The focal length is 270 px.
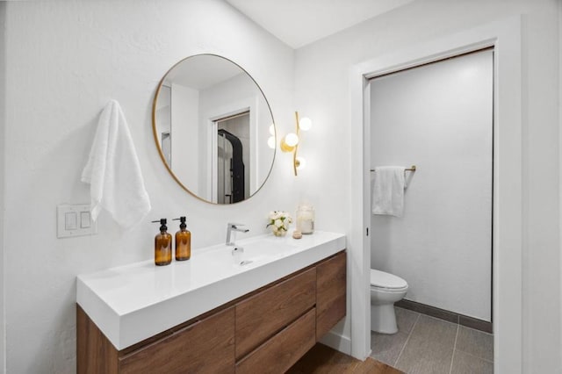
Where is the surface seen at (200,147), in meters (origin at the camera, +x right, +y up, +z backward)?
(-0.48, 0.24, -1.58)

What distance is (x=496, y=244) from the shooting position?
1419 mm

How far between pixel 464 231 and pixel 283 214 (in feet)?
5.37

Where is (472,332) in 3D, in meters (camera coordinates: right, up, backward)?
(1.59, -1.20, -2.20)

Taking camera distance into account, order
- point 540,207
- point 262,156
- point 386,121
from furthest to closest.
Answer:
point 386,121
point 262,156
point 540,207

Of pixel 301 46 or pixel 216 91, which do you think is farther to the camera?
pixel 301 46

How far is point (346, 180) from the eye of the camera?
6.46 ft

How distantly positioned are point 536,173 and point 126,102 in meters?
2.03

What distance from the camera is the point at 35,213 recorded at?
3.35 ft

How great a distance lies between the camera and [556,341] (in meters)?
1.27

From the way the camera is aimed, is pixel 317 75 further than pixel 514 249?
Yes

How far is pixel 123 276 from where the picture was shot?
1.13 metres

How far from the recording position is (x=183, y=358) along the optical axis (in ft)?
3.05

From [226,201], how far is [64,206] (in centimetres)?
82

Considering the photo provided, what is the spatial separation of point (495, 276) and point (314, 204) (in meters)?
1.19

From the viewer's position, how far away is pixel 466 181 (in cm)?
230

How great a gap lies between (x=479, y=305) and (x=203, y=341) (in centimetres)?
237

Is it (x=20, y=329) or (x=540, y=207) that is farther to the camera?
(x=540, y=207)

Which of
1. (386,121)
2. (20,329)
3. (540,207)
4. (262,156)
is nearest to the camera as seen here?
(20,329)

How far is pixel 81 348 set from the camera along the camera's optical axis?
1060 mm

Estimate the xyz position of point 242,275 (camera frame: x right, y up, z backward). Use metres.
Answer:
(-0.16, -0.38, -1.14)

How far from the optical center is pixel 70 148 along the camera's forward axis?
111 centimetres

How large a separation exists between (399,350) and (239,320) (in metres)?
1.50
